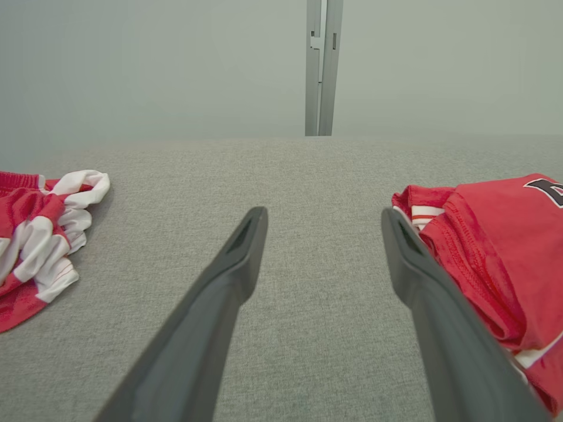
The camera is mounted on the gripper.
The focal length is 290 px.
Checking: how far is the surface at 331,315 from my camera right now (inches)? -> 8.1 in, roughly.
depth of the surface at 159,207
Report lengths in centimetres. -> Around 31.2 cm.
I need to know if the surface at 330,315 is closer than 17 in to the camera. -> Yes.
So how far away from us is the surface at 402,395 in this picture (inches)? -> 6.6 in or so.
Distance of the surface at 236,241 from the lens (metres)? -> I'd say 0.090 m.
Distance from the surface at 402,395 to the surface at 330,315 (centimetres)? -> Straight line: 6.6 cm.
